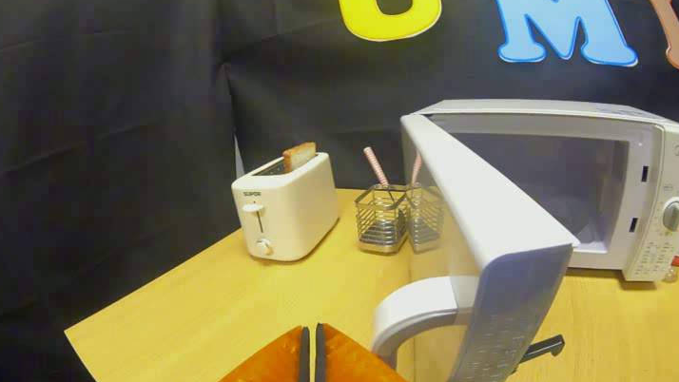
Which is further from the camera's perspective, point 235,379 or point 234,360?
point 234,360

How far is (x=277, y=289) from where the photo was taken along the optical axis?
1.470 ft

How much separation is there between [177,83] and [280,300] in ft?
2.497

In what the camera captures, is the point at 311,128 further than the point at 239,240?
Yes

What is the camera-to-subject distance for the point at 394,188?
58.1 cm

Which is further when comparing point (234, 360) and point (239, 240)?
point (239, 240)

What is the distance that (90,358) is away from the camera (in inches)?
11.03

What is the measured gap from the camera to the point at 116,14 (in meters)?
0.553

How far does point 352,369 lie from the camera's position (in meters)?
0.096

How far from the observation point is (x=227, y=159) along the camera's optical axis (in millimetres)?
967

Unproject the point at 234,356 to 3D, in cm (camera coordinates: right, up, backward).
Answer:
(-12.2, -22.7, -30.7)

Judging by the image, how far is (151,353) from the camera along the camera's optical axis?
1.012 ft

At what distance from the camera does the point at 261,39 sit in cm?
84.0

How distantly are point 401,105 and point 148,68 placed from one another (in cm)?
69.7

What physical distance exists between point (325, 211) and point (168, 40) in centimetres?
74.6

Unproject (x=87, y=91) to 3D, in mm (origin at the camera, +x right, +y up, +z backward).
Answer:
(-615, 299, -548)

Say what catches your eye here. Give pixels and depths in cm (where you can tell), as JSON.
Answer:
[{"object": "wooden table", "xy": [211, 307], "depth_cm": 41.5}, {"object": "curved handle", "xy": [411, 313]}, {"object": "white microwave", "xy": [635, 185]}, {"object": "white toaster", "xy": [282, 204], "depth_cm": 46.7}, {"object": "wire caddy", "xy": [397, 216]}]

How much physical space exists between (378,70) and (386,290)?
1.992ft
